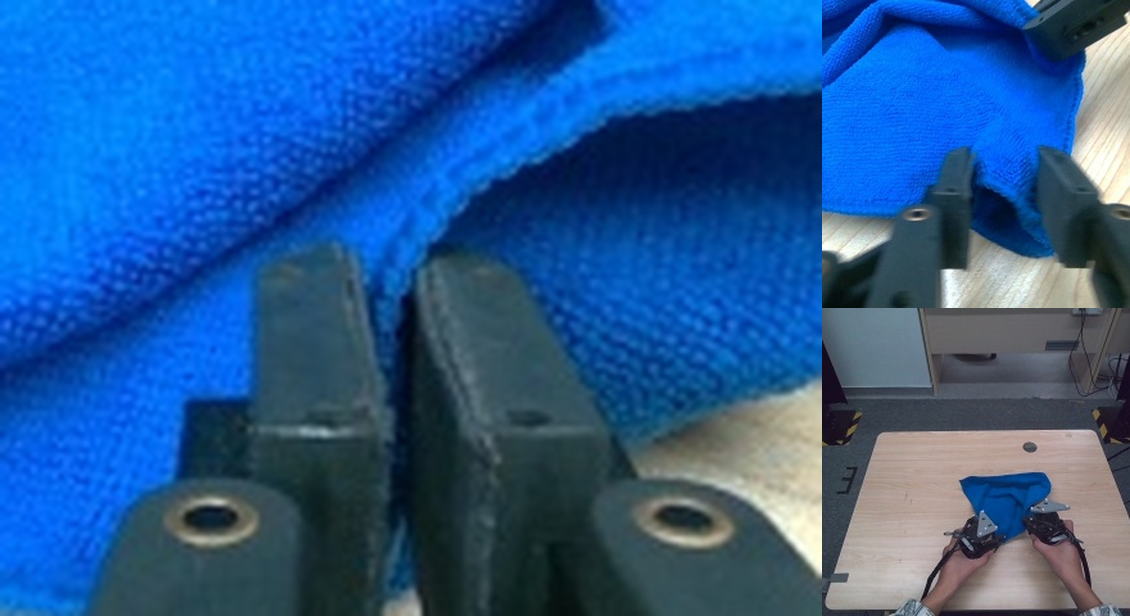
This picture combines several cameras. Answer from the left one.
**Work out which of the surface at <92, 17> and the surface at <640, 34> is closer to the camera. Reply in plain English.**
Of the surface at <92, 17> and the surface at <640, 34>, the camera is closer to the surface at <640, 34>.

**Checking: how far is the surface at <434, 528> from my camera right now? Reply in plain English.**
From the lens, the surface at <434, 528> is about 8.4 centimeters away.

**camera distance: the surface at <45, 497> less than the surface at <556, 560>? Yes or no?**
No

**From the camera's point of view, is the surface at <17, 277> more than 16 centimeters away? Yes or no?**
No

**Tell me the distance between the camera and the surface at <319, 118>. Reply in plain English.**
Relative to the camera, the surface at <319, 118> sits at a depth of 12.9 centimeters.

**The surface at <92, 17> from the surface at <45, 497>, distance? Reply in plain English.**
A string stretched from the surface at <92, 17> to the surface at <45, 497> would measure 6.2 centimeters.

